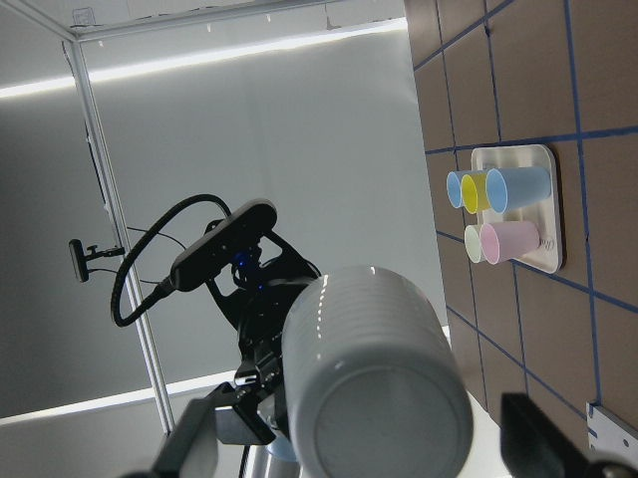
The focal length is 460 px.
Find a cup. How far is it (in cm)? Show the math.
Location: (505, 241)
Endpoints: (482, 245), (538, 234)
Apparent size = √((538 - 482)² + (245 - 234)²) = 57 px
Real size ≈ 9.8 cm
Depth = focal length × real size / apparent size = 460 × 9.8 / 57 = 79.1 cm
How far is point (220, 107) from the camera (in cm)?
225.3
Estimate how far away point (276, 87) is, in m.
2.248
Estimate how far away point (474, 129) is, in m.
1.019
